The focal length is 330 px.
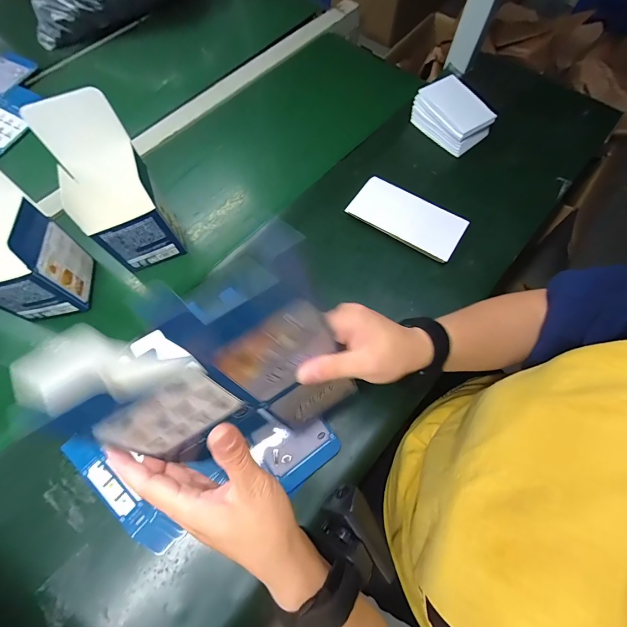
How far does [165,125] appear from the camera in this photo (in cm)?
56.5

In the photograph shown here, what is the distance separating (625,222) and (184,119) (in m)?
1.78

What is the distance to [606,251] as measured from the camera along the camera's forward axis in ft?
4.88

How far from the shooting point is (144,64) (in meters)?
0.72

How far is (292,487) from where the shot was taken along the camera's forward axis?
343 mm

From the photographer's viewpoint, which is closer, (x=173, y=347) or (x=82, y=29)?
(x=173, y=347)

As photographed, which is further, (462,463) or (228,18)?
(228,18)

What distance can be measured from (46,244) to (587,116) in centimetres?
85.0

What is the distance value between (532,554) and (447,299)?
29.7 centimetres

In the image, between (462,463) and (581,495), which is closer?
(581,495)

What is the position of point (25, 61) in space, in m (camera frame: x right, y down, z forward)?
(-0.506, -0.443, 0.574)

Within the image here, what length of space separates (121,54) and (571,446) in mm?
966

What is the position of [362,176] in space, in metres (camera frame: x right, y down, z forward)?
(0.076, -0.213, 0.507)

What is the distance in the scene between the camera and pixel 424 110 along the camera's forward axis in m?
0.51

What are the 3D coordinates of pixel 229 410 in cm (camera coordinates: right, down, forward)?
(-6.3, 7.2, 24.4)

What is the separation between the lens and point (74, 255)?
0.41 metres

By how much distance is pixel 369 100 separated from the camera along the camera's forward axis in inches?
28.56

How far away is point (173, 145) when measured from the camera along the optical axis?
0.56m

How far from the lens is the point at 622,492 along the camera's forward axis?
0.18 meters

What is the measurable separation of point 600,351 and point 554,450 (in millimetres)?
74

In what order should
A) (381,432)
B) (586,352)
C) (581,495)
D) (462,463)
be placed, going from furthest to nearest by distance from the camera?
(381,432) > (462,463) > (586,352) > (581,495)

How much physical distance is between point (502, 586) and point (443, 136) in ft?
1.82

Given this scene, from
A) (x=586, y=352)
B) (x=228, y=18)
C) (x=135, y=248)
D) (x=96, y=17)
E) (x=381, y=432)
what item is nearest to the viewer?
(x=586, y=352)
